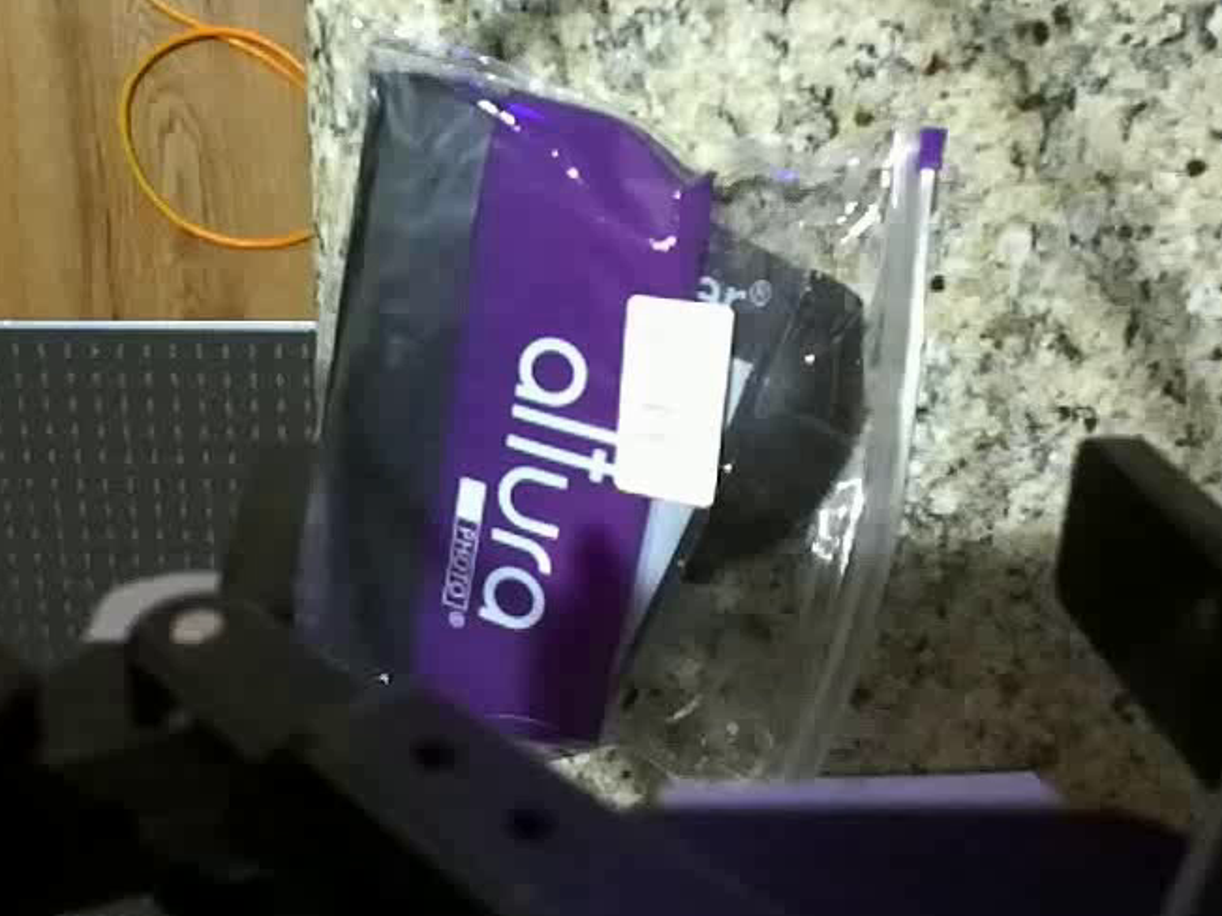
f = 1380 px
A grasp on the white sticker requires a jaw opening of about 2.6cm.
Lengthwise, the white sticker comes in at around 5.1cm.
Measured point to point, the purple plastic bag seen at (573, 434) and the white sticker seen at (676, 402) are 2.8cm apart.
